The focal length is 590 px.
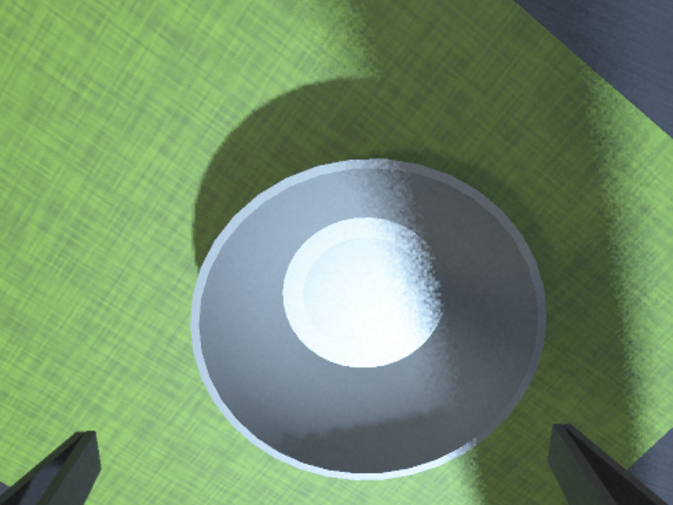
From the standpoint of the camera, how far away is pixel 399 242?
23.3 cm

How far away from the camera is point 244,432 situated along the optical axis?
0.22 m

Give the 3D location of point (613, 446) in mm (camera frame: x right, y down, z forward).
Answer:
(128, 90, 270)

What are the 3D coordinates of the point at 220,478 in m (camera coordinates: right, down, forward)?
(-0.054, 0.105, 0.276)

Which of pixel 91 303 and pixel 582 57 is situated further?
pixel 91 303

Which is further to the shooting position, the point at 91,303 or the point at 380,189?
the point at 91,303

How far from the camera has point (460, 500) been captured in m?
0.28

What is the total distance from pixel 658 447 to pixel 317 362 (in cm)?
16.6

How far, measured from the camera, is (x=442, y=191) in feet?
0.66

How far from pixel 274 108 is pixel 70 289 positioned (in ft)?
0.37

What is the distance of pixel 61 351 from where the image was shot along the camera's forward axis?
0.25 m

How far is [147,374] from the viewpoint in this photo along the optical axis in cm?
25.7

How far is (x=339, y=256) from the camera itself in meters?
0.23

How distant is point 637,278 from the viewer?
0.24 metres

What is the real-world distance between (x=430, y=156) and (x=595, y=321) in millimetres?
103

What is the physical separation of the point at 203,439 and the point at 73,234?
0.353ft
